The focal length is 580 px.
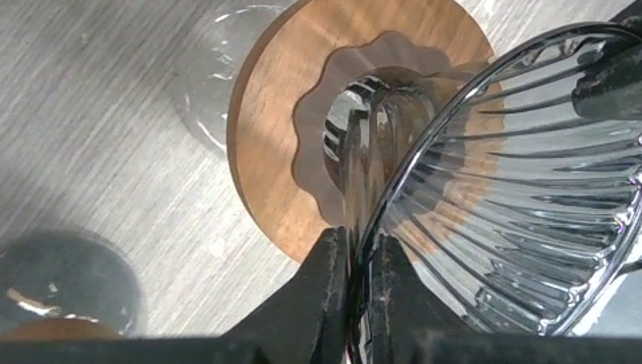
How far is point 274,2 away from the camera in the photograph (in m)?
0.309

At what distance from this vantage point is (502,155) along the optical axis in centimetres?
16.3

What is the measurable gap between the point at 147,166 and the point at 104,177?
0.021 m

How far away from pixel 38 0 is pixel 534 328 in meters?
0.249

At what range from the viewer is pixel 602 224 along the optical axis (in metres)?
0.163

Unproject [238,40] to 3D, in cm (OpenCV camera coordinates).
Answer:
(-4.3, -7.4, 30.7)

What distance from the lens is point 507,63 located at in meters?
0.136

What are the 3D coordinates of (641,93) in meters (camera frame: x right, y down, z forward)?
(0.073, -0.020, 0.125)

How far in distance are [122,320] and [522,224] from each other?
0.779 ft

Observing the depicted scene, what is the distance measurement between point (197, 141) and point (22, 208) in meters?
0.089

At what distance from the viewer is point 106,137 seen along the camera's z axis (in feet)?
0.971

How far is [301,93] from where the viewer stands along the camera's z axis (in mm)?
169

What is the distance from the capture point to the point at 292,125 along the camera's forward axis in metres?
0.171

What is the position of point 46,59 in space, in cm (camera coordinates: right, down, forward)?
(-12.7, -5.7, 27.6)

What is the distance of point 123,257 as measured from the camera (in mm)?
316

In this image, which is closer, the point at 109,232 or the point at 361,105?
the point at 361,105

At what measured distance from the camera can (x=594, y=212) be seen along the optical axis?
0.537ft

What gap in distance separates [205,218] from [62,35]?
0.385 feet

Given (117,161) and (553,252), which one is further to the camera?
(117,161)

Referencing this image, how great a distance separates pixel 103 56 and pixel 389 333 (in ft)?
0.815

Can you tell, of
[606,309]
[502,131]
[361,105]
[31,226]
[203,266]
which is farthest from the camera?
[606,309]

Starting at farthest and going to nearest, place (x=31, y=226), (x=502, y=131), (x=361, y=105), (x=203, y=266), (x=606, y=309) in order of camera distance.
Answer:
(x=606, y=309), (x=203, y=266), (x=31, y=226), (x=361, y=105), (x=502, y=131)

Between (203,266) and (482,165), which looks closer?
(482,165)
